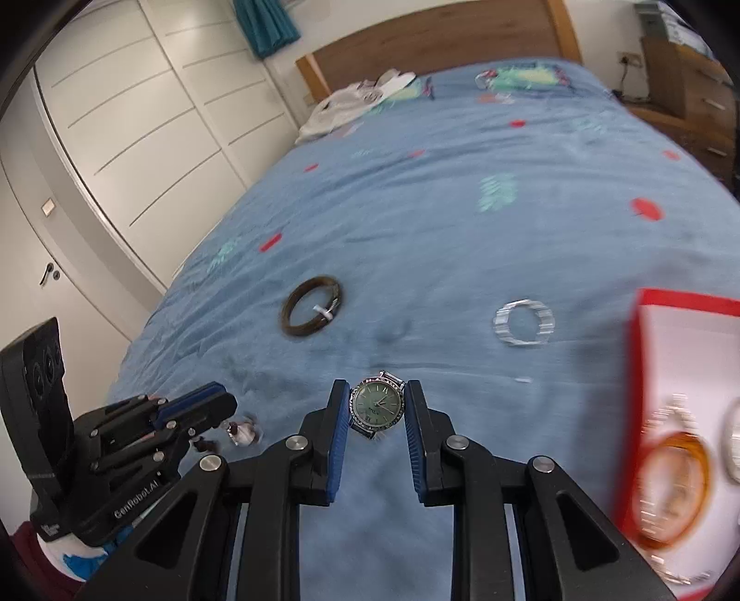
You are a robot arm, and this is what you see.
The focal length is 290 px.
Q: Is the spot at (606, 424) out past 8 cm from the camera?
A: yes
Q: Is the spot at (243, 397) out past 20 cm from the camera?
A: yes
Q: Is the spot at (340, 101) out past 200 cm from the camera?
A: no
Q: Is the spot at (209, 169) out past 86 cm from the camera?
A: yes
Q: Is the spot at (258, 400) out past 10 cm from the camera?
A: yes
